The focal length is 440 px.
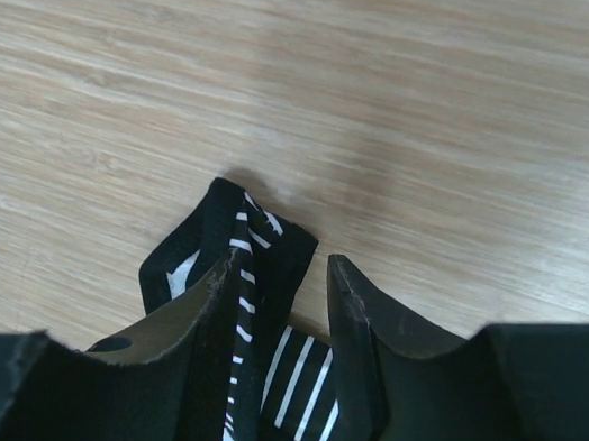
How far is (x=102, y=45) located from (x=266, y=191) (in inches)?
3.33

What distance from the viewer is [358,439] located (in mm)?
87

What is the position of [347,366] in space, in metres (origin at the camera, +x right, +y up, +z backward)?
(0.012, -0.033, -0.099)

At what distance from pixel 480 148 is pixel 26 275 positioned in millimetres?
213

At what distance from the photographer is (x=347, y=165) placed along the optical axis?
153 mm

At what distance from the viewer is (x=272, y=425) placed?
7.06 inches

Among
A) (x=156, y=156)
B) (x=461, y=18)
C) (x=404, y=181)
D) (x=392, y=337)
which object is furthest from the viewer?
(x=156, y=156)

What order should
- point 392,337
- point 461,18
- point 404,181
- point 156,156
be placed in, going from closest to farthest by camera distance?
1. point 392,337
2. point 461,18
3. point 404,181
4. point 156,156

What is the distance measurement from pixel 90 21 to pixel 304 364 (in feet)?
0.508

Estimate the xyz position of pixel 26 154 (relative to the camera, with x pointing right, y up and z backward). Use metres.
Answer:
(-0.119, 0.029, -0.194)

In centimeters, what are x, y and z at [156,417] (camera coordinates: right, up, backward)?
(-1.7, -2.5, -5.6)

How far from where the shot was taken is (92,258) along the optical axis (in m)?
0.201

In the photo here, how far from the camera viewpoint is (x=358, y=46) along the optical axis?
0.458ft

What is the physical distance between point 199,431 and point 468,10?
130mm

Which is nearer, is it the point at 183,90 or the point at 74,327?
the point at 183,90

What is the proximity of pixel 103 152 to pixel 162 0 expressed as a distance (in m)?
0.065

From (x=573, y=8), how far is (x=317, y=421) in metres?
0.164

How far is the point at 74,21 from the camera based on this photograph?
167 mm

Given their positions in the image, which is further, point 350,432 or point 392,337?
point 350,432

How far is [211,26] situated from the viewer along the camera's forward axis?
0.151 metres

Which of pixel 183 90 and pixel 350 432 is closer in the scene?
pixel 350 432

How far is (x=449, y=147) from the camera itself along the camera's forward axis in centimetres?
14.1

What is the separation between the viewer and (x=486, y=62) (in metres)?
0.130
